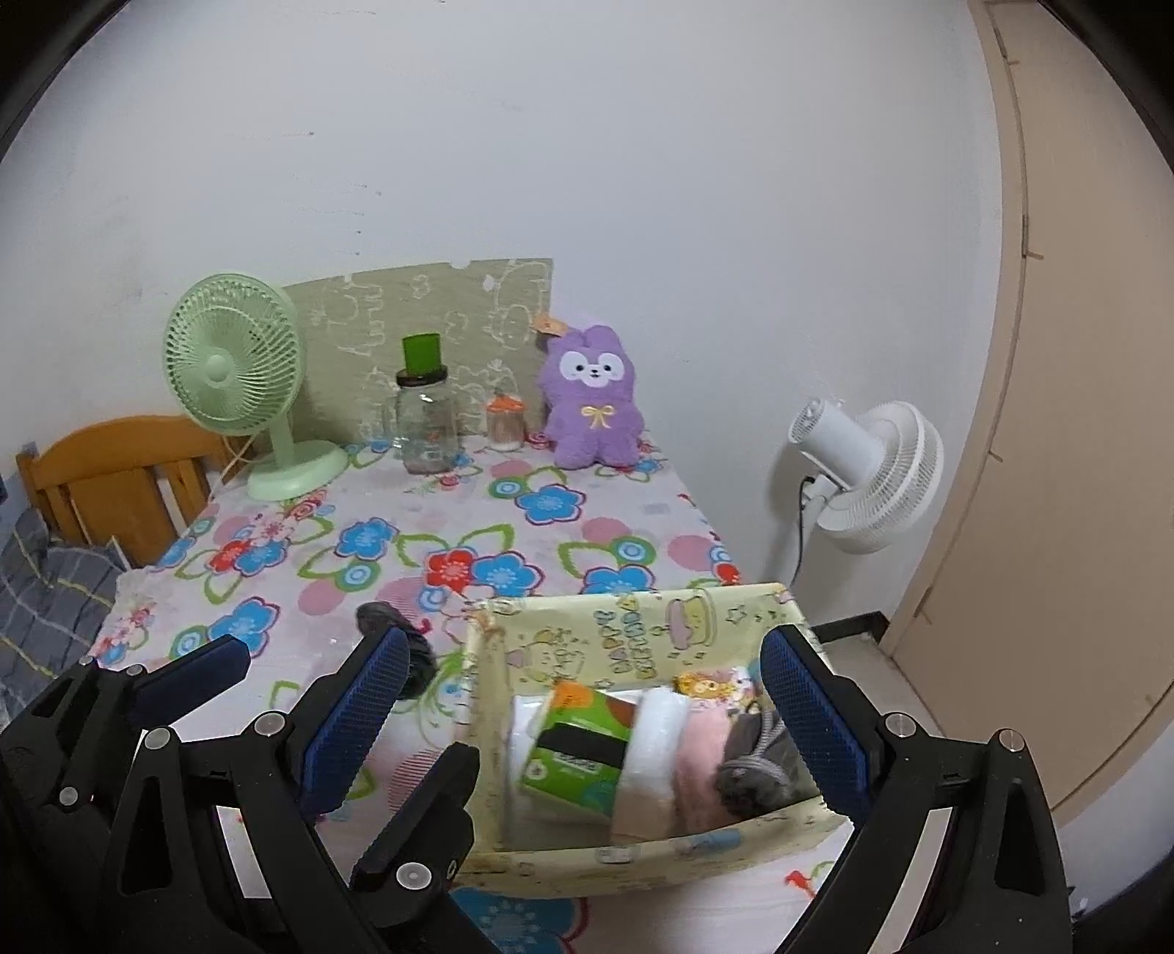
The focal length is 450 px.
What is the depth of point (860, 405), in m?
0.814
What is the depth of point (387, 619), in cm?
31.7
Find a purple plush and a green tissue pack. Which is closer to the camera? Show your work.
Purple plush: pixel (594, 396), depth ~ 60.9 cm
Green tissue pack: pixel (579, 748), depth ~ 21.4 cm
Comparison: 21.4 < 60.9
Closer: green tissue pack
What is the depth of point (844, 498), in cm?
68.9
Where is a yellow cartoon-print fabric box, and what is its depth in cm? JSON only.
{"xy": [630, 630], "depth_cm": 27.0}
